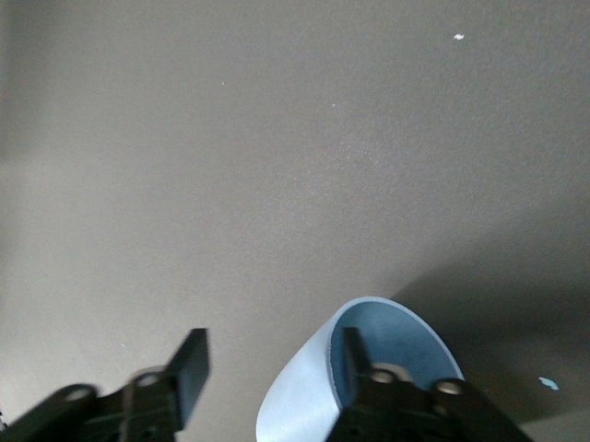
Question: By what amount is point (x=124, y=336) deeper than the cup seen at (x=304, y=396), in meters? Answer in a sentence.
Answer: That's about 0.252 meters.

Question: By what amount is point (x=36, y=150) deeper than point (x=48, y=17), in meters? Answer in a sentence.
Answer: That's about 0.092 meters.

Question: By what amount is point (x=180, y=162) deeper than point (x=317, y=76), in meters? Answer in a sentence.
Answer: That's about 0.086 meters.

